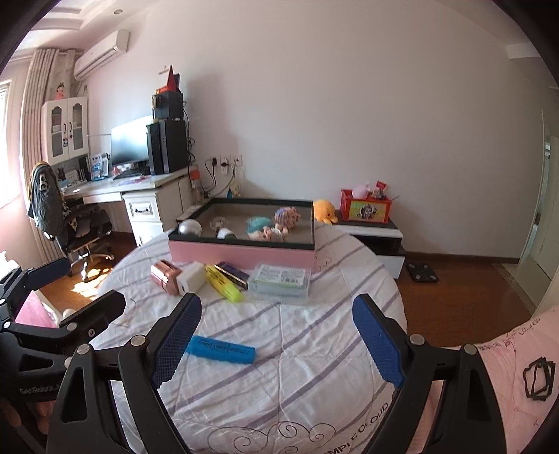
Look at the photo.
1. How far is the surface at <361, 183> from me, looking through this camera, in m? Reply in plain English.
It's about 1.46 m away.
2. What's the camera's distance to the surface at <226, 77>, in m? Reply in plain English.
Approximately 1.21 m.
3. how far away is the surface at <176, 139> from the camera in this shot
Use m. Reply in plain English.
Somewhere near 1.26 m.
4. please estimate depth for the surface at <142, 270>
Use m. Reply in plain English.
It's about 0.36 m away.
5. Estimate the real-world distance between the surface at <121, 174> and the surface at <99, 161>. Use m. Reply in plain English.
Somewhere around 0.55 m.
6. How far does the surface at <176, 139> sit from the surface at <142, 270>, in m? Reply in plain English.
Best guess: 1.24 m.
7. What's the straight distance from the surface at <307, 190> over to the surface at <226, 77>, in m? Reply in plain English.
I get 1.07 m.
